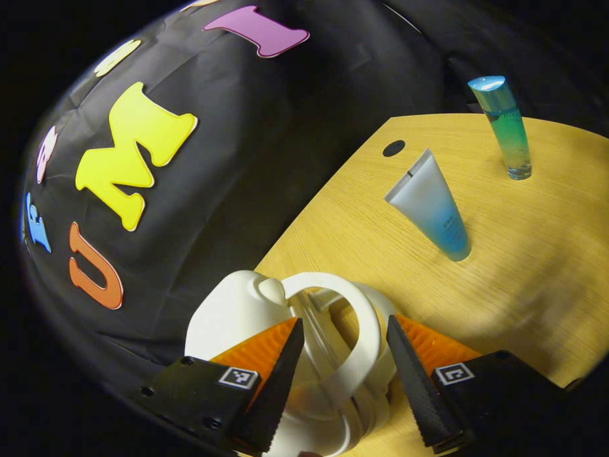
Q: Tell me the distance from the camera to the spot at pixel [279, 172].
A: It's 484 mm away.
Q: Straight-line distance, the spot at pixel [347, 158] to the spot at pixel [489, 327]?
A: Somewhere around 511 mm.
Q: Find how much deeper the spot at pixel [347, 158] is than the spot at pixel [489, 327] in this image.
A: 394 mm, approximately.
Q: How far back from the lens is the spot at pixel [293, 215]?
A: Depth: 547 mm.
